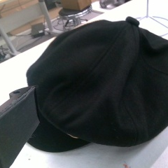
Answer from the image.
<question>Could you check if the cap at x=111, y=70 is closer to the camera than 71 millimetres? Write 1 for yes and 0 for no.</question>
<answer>0</answer>
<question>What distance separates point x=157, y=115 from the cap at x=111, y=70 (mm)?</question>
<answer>68</answer>
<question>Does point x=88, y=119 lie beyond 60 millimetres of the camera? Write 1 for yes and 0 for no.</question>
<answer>1</answer>
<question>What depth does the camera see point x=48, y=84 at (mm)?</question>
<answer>169</answer>
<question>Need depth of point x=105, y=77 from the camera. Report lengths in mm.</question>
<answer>164</answer>
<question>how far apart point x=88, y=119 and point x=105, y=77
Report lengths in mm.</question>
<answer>49</answer>
